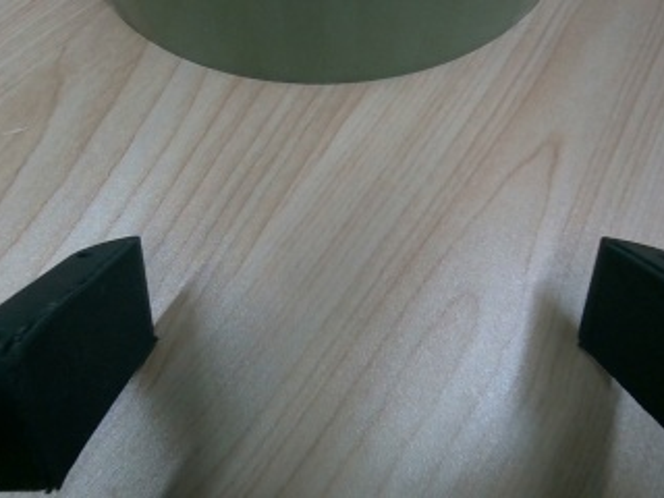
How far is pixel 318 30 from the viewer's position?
107mm

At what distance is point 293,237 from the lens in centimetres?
10.6

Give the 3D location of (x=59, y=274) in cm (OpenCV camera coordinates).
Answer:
(-4.3, 0.4, 7.0)

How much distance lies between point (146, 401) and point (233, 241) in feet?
0.127

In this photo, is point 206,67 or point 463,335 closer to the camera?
point 463,335

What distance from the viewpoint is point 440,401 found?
0.091 metres

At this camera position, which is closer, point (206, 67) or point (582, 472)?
point (582, 472)

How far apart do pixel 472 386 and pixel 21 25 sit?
161mm

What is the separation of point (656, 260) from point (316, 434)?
0.221ft

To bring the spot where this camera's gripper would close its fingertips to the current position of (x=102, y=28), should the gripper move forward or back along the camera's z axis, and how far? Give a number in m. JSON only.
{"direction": "forward", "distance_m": 0.020}

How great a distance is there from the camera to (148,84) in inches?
4.91

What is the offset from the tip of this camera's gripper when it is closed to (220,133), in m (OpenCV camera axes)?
(-0.038, -0.038, 0.004)

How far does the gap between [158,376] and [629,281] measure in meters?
0.090

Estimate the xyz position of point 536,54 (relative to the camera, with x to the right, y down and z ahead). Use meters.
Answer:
(0.058, -0.055, 0.128)

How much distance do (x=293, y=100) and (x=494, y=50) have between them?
6.0 cm

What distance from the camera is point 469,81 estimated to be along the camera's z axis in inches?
4.88

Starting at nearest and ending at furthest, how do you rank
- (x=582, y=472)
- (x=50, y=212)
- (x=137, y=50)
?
(x=582, y=472) → (x=50, y=212) → (x=137, y=50)

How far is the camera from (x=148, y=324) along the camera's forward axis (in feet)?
0.293

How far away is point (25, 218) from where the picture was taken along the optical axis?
0.108 metres

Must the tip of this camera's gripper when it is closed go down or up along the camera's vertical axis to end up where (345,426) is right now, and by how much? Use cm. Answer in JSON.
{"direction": "down", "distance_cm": 2.8}

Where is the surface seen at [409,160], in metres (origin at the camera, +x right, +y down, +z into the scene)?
(0.020, -0.022, 0.114)

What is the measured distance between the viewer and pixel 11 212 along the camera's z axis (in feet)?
0.357

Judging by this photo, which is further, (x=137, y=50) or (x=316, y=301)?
(x=137, y=50)

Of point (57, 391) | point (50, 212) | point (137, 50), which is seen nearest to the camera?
point (57, 391)

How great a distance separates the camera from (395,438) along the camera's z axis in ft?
0.290

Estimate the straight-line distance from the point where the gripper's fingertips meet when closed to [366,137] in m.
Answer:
0.036

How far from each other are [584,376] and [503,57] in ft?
0.289
